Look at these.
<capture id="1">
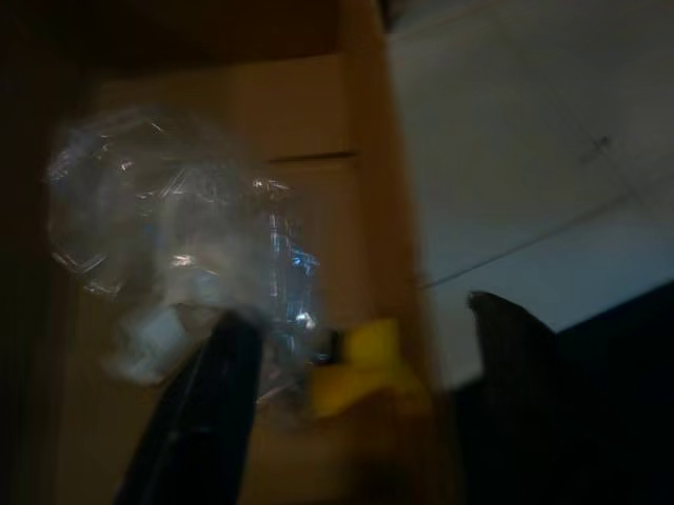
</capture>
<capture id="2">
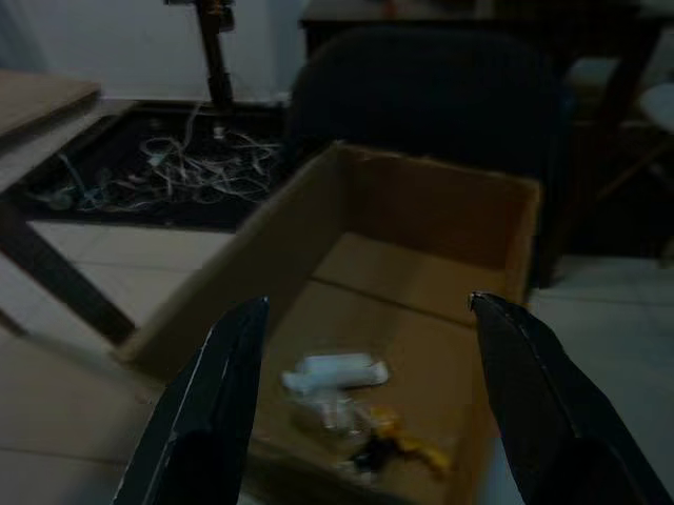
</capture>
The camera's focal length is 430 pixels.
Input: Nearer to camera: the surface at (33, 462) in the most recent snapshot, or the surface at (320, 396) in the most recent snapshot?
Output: The surface at (320, 396) in the most recent snapshot
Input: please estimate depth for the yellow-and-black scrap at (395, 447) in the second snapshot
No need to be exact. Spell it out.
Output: Four hundred sixty-eight millimetres
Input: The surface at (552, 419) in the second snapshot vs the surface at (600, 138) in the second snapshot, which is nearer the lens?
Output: The surface at (552, 419) in the second snapshot
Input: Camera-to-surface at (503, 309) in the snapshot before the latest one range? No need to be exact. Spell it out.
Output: Ninety-eight millimetres
